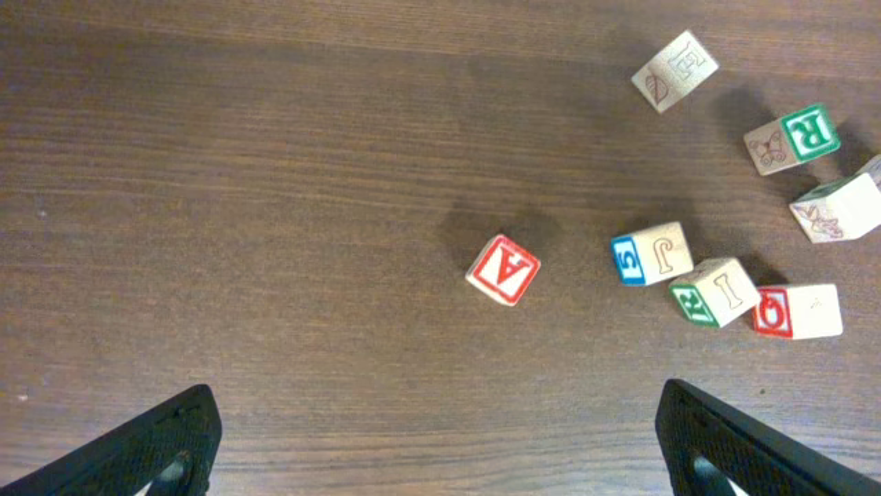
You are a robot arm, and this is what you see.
The red-faced cube seen at (503, 270) appears at a camera distance of 10 inches.
